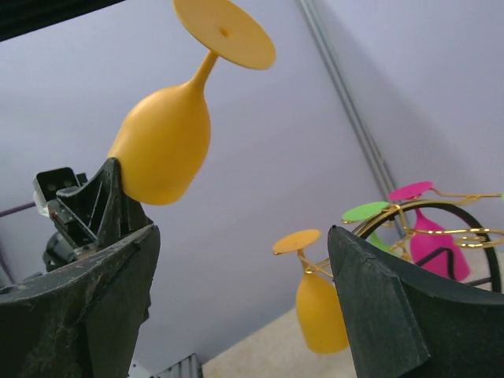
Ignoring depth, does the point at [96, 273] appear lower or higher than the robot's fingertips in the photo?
lower
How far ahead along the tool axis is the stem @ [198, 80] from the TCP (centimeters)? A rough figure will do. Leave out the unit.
14
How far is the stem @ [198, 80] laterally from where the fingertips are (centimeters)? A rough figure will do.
left by 4
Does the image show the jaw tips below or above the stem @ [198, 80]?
below
